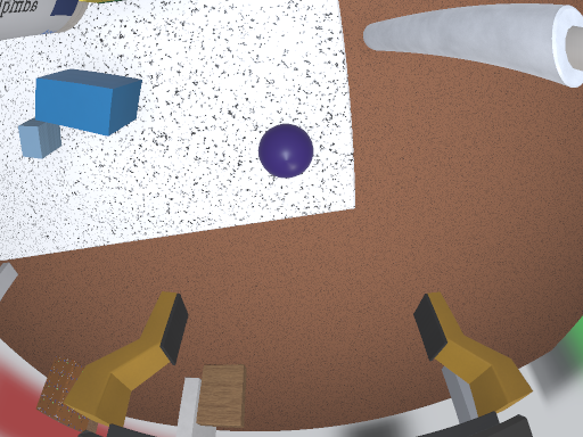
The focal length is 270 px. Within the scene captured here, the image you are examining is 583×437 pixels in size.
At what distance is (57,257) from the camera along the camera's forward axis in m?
1.116

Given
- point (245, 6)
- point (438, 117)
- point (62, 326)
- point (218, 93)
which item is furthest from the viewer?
point (62, 326)

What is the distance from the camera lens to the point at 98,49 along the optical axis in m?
0.148

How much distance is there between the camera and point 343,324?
4.827ft

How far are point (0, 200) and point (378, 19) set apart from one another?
0.960 metres

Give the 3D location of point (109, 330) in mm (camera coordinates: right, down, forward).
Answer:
(-1289, 796, 1517)

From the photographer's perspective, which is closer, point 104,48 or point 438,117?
point 104,48

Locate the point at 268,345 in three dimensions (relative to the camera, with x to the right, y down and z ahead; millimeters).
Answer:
(-146, 795, 1574)

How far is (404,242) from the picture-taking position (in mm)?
1130

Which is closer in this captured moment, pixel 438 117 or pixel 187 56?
pixel 187 56

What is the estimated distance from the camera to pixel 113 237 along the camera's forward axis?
254mm

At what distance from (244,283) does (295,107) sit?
1130mm

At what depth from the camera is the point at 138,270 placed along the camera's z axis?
3.829 ft

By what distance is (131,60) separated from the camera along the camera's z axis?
0.159 meters

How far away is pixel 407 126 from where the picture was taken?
83.3 centimetres

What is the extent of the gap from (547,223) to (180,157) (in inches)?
74.01

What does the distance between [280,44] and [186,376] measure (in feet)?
7.974
